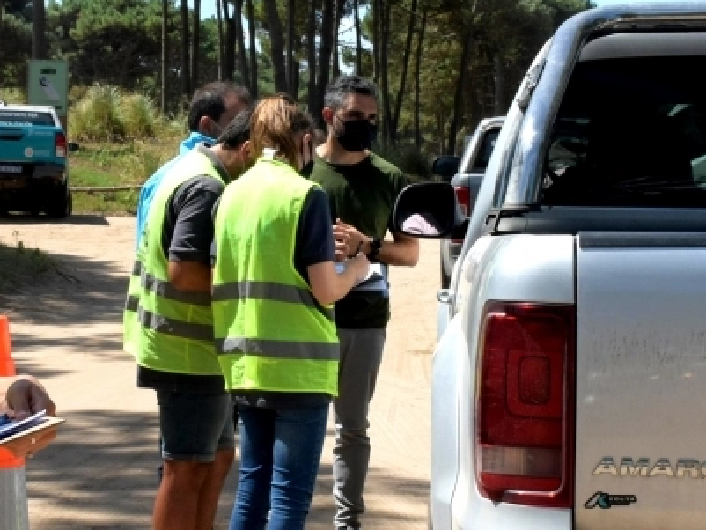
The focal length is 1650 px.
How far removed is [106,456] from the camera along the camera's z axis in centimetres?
948

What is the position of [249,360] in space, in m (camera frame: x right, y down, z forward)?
(-0.35, 0.32, 5.50)

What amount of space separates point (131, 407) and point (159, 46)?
6786cm

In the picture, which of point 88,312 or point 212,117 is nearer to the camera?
point 212,117

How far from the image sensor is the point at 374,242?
6.26 meters

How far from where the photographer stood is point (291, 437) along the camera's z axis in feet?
18.1

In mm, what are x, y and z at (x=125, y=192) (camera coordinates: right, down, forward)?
(-4468, -1428, 32263)

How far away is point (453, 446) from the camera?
13.3 ft

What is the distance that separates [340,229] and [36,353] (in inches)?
341

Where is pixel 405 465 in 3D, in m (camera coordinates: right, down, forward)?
(0.30, 1.15, 9.47)

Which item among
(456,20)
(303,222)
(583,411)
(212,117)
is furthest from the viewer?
(456,20)

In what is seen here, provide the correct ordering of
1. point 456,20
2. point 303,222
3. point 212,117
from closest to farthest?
point 303,222 < point 212,117 < point 456,20

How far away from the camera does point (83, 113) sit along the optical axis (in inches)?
1653

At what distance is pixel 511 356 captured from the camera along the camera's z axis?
3632 mm

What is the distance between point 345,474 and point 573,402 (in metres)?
3.56

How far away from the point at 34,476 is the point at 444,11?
203 feet

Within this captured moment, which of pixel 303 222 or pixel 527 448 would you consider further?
pixel 303 222

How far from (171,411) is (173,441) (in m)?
0.11

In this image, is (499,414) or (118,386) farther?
(118,386)

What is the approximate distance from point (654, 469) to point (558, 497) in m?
0.21

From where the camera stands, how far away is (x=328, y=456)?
9.57m

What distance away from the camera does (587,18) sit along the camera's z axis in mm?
4564

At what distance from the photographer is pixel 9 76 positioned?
7339 centimetres
